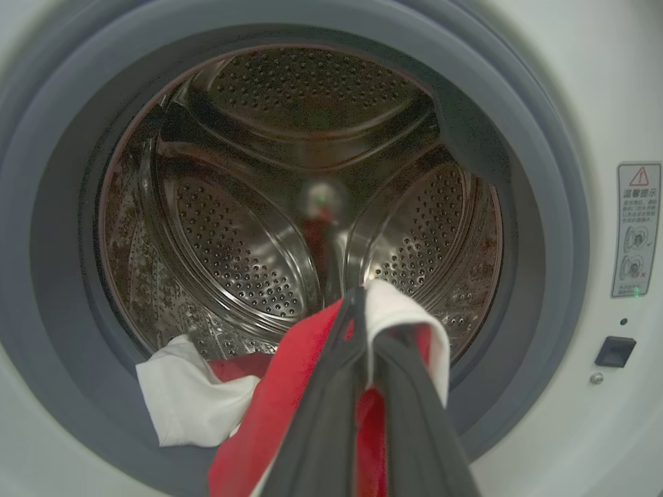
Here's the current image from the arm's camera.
Tell me if the spot at pixel (505,446) is farther away than the spot at pixel (636,118). Return a boolean. True
Estimate the distance between the camera and the spot at pixel (592,480). Give it in cm. Round it. Digits only. 21
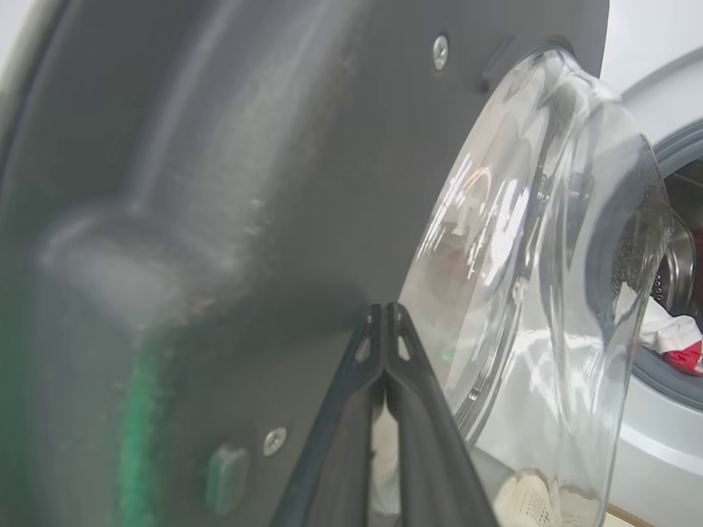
Tell me if the spot at pixel (671,39) is farther away than the spot at pixel (693,384). Return a boolean. False
Estimate the distance between the camera and the spot at pixel (620,20). Give it in cm. Round it. Digits only. 30
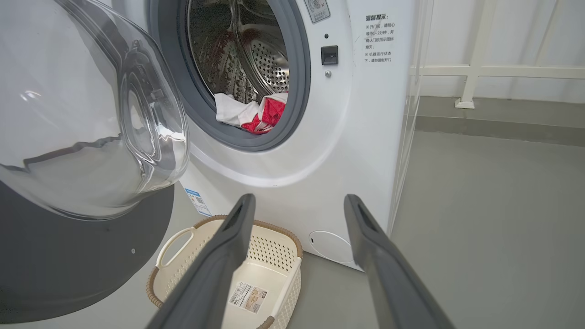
Tell me if the spot at pixel (388,65) is farther away than the spot at pixel (536,191). Return a boolean. False
Estimate the distance between the camera and the spot at pixel (377,182). Give it in cm. Round it. Digits only. 34
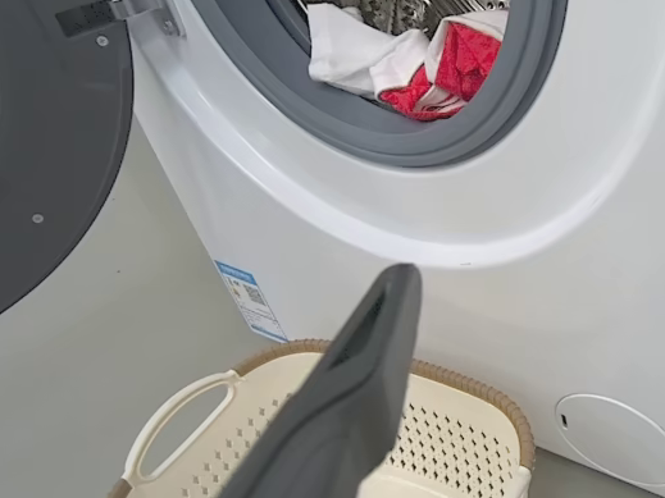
Tell me if the spot at pixel (504,433) is farther away than the spot at pixel (19,266). Return a boolean. False
Estimate the distance between the camera and the spot at pixel (522,394). Give it in cm. Round it. Digits only. 52
